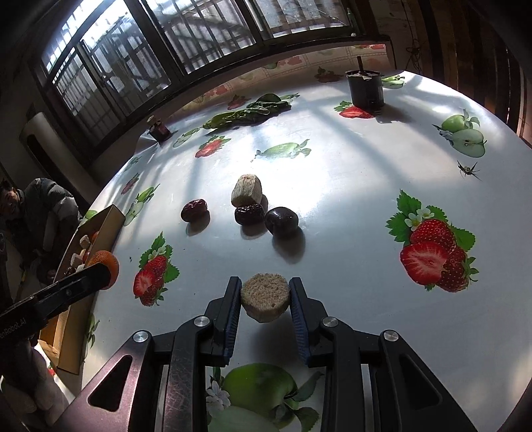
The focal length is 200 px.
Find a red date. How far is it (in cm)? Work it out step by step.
Pixel: (195, 209)
Opposite edges: (189, 201), (198, 220)
Size in the image = √((198 − 189)² + (220 − 201)²) = 21 px
Physical size ≈ 2.3 cm
Depth = focal length × physical size / size in the image = 200 × 2.3 / 21 = 21.9 cm
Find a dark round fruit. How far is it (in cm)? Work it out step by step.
Pixel: (281, 221)
Opposite edges: (264, 222), (298, 222)
Size in the image = 298 − 264 = 34 px
Physical size ≈ 2.7 cm
Depth = focal length × physical size / size in the image = 200 × 2.7 / 34 = 15.9 cm
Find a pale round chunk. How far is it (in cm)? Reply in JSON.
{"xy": [264, 296], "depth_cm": 10.4}
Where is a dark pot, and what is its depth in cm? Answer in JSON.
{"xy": [365, 87], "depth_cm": 22.7}
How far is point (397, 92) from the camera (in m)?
0.265
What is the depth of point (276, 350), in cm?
11.3
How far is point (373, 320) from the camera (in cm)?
10.1
